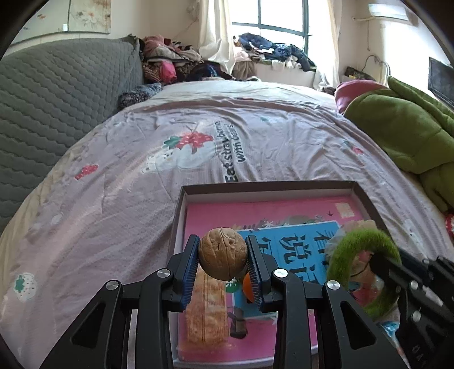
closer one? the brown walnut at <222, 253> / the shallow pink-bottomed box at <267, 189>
brown walnut

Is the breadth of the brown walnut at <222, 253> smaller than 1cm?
no

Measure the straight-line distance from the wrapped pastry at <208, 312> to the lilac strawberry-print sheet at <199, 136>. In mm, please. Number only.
374

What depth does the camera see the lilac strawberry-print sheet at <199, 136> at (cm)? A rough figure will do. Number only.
41

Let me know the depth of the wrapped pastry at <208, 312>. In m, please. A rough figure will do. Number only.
0.13

